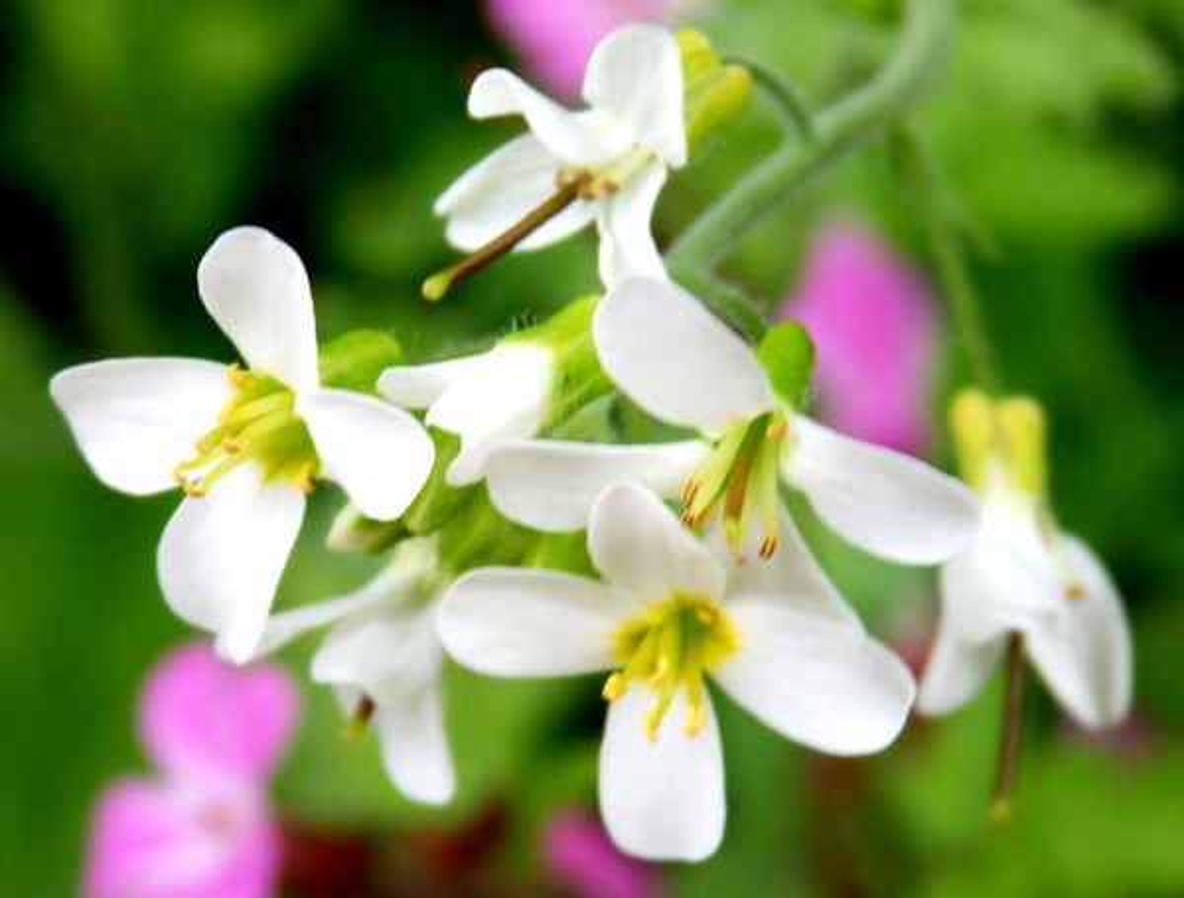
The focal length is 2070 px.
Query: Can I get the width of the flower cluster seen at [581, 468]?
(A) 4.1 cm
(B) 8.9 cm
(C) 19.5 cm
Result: A
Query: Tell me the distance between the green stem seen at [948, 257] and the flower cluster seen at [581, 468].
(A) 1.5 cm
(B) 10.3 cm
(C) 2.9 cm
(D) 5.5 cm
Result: C
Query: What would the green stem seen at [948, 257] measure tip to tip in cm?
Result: 1.3 cm
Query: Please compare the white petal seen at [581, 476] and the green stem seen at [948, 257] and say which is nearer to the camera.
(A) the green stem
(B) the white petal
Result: B
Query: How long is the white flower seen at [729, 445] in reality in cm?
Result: 1.7 cm
